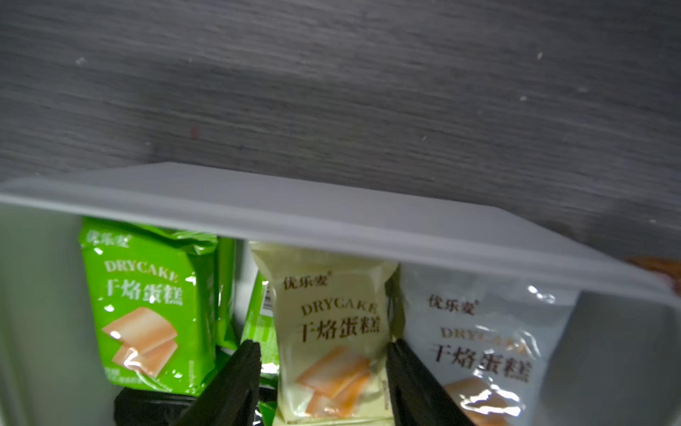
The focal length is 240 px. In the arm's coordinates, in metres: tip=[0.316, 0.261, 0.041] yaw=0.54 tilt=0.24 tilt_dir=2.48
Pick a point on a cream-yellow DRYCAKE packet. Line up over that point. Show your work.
Cream-yellow DRYCAKE packet: pixel (331, 325)
Where the gripper would land: (332, 350)
Gap right in the image: about 0.001 m
Gap up in the image: about 0.021 m
Image right, in the arm's axes = (cos(yaw), sin(yaw)) = (cos(0.54), sin(0.54)) = (0.858, 0.514)
Image up, in the arm's axes = (-sin(yaw), cos(yaw)) = (-0.514, 0.858)
Move = gap right * image right + gap up * image up = 0.001 * (0.858, 0.514) + 0.021 * (-0.514, 0.858) = (-0.010, 0.019) m
New position = tip + move = (0.316, 0.261) + (-0.010, 0.019) = (0.306, 0.280) m
Length of the move = sqrt((-0.010)^2 + 0.019^2) = 0.021 m
Lined up before the move (within 0.02 m)? 0.021 >= 0.02, so no
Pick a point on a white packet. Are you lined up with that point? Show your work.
White packet: pixel (486, 350)
Where the gripper would land: (332, 350)
Gap right in the image: about 0.055 m
Gap up in the image: about 0.010 m
Image right, in the arm's axes = (cos(yaw), sin(yaw)) = (cos(0.54), sin(0.54)) = (0.858, 0.514)
Image up, in the arm's axes = (-sin(yaw), cos(yaw)) = (-0.514, 0.858)
Move = gap right * image right + gap up * image up = 0.055 * (0.858, 0.514) + 0.010 * (-0.514, 0.858) = (0.042, 0.037) m
New position = tip + move = (0.316, 0.261) + (0.042, 0.037) = (0.358, 0.298) m
Length of the move = sqrt(0.042^2 + 0.037^2) = 0.056 m
Lined up (within 0.02 m)? 0.056 >= 0.02, so no
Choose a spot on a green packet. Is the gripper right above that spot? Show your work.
Green packet: pixel (148, 306)
Where the gripper would land: (332, 350)
Gap right in the image: about -0.068 m
Gap up in the image: about 0.020 m
Image right, in the arm's axes = (cos(yaw), sin(yaw)) = (cos(0.54), sin(0.54)) = (0.858, 0.514)
Image up, in the arm's axes = (-sin(yaw), cos(yaw)) = (-0.514, 0.858)
Move = gap right * image right + gap up * image up = -0.068 * (0.858, 0.514) + 0.020 * (-0.514, 0.858) = (-0.069, -0.018) m
New position = tip + move = (0.316, 0.261) + (-0.069, -0.018) = (0.247, 0.243) m
Length of the move = sqrt((-0.069)^2 + (-0.018)^2) = 0.071 m
Lined up (within 0.02 m)? 0.071 >= 0.02, so no
